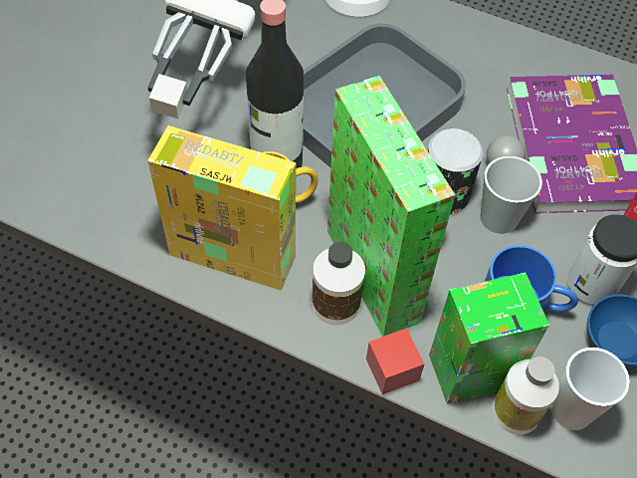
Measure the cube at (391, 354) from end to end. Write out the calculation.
True size ≈ 6.8 cm
Opposite edges: (383, 337), (406, 385)
Size in the image = sqrt((406 - 383)^2 + (385 - 337)^2) = 53 px
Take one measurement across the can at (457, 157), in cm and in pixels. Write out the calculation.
True size ≈ 9.5 cm
Opposite edges: (447, 129), (471, 193)
Size in the image = sqrt((471 - 447)^2 + (193 - 129)^2) = 68 px
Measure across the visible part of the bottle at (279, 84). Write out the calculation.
True size ≈ 7.3 cm
Opposite edges: (246, 84), (303, 84)
Size in the image = 303 - 246 = 57 px
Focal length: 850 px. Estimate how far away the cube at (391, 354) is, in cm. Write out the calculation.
Depth = focal length * true size / size in the image = 850 * 6.8 / 53 = 109.1 cm
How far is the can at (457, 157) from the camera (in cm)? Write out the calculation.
Depth = focal length * true size / size in the image = 850 * 9.5 / 68 = 118.8 cm
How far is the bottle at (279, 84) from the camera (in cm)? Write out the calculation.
Depth = focal length * true size / size in the image = 850 * 7.3 / 57 = 108.9 cm
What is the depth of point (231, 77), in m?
1.36
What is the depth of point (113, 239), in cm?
119.1
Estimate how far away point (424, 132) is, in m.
1.28
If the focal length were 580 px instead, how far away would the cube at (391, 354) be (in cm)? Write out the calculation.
Depth = focal length * true size / size in the image = 580 * 6.8 / 53 = 74.4 cm
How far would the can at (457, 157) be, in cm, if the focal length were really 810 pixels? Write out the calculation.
Depth = focal length * true size / size in the image = 810 * 9.5 / 68 = 113.2 cm
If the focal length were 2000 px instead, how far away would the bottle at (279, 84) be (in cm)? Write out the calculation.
Depth = focal length * true size / size in the image = 2000 * 7.3 / 57 = 256.1 cm
